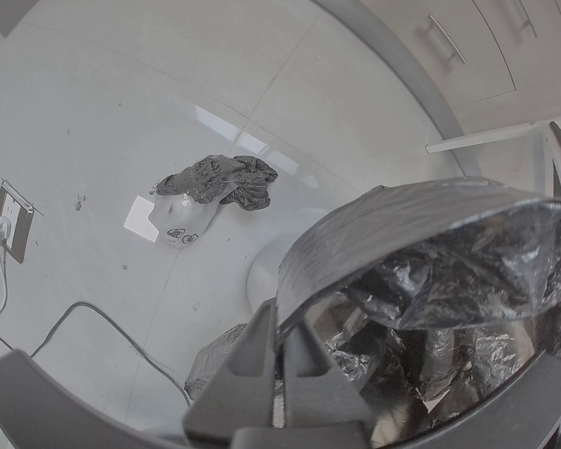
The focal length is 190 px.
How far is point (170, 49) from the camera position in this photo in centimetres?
22.6

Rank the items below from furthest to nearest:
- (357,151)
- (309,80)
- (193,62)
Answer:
1. (357,151)
2. (309,80)
3. (193,62)

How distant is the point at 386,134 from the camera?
17.06 inches

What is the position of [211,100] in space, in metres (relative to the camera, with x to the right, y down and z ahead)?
(-0.118, -0.209, 0.271)

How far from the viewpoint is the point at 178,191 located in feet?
0.68

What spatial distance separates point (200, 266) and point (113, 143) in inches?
9.71

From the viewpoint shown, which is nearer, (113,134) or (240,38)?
(113,134)

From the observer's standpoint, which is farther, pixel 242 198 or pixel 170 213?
pixel 242 198

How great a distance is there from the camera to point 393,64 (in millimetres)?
423

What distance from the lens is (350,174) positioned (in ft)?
1.29

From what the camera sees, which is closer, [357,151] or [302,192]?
[302,192]

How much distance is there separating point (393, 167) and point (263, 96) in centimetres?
37.7

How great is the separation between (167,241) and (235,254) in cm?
11.4

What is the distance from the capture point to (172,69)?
0.775 feet

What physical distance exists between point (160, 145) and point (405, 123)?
638 mm

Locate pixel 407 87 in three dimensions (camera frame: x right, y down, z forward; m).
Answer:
(0.436, -0.449, 0.470)

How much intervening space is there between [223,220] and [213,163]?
0.378ft

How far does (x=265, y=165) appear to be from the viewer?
0.28 metres

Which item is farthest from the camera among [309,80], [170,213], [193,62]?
[309,80]

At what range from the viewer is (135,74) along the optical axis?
0.697 feet

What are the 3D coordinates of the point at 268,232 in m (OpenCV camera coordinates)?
(-0.021, 0.014, 0.335)

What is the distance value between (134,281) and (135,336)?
0.11m

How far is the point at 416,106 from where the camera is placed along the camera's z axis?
0.49 metres
